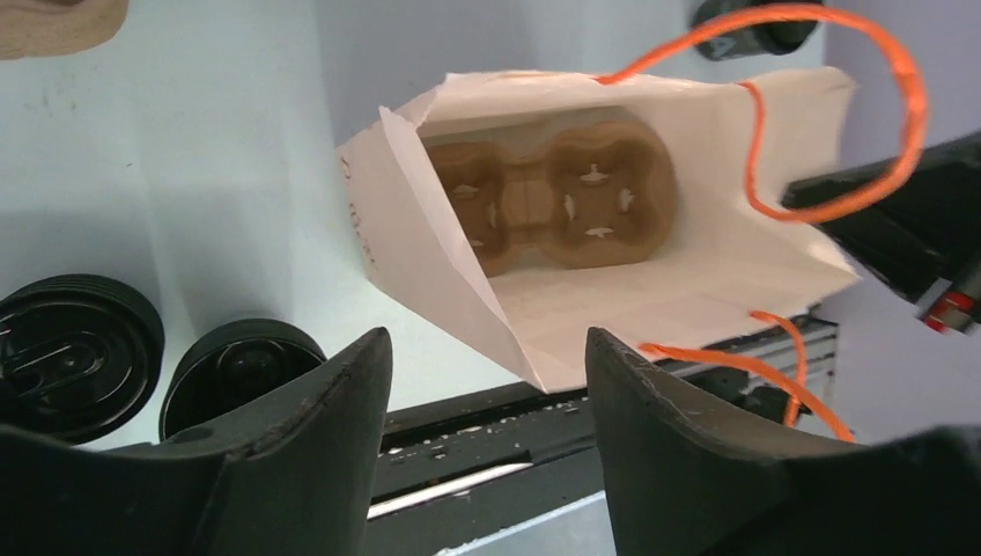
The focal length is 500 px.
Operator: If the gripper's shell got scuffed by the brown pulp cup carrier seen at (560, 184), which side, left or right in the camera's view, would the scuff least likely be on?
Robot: left
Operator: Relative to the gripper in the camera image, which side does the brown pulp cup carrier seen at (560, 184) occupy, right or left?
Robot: right
